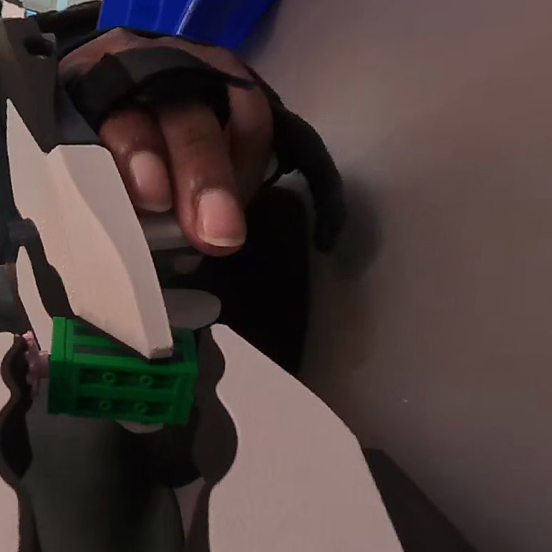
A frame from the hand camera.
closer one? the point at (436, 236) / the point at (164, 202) The point at (164, 202) is in front.
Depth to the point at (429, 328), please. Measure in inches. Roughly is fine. Roughly 7 inches from the viewpoint.
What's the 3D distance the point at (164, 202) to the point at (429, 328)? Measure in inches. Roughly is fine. ~3 inches
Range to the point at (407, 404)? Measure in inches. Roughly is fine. 7 inches.
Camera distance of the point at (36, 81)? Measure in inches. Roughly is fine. The camera is 6 inches from the point at (36, 81).
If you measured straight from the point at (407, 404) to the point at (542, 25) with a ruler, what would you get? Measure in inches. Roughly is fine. About 4 inches, straight-line.
